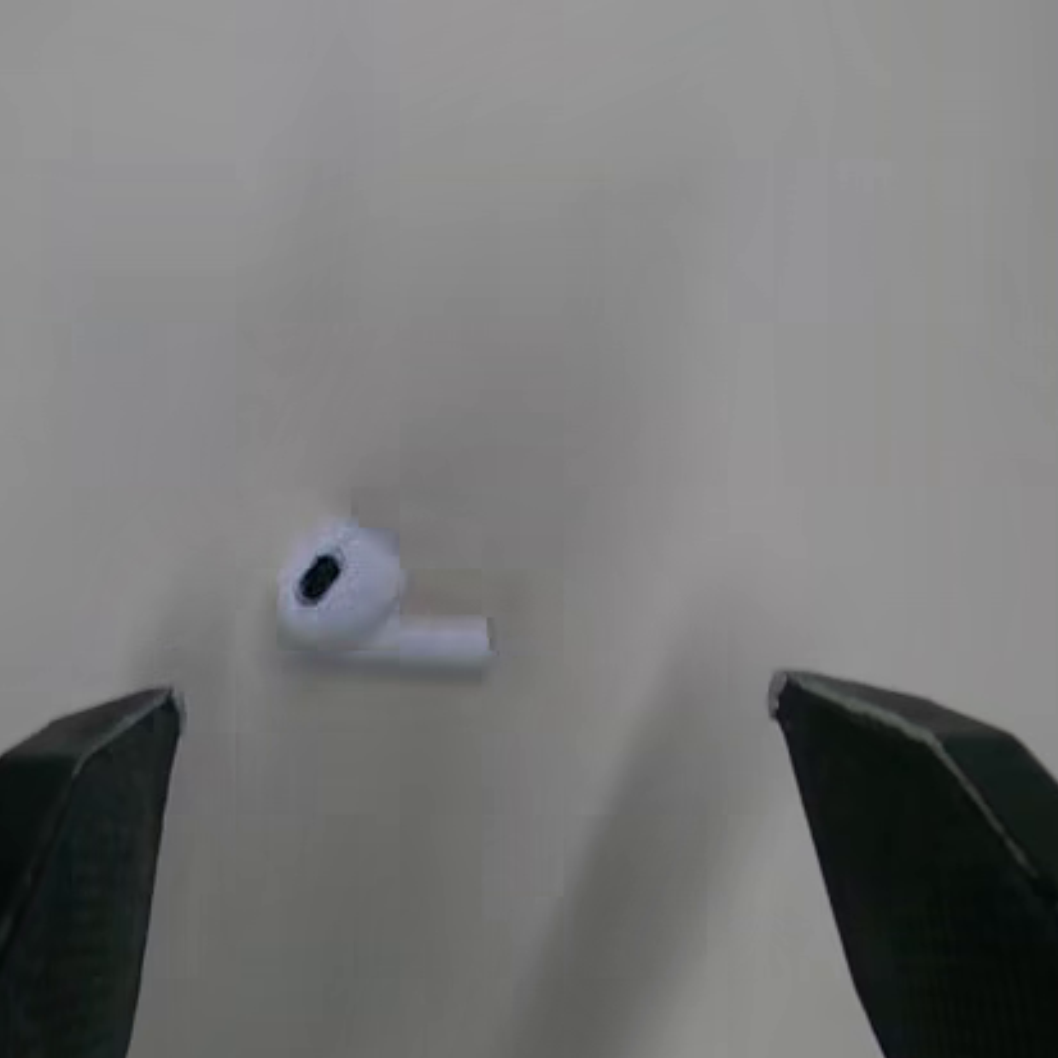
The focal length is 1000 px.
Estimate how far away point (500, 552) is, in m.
0.132
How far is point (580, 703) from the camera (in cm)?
13.4
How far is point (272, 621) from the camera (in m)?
0.129
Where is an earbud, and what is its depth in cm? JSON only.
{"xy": [344, 577], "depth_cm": 12.7}
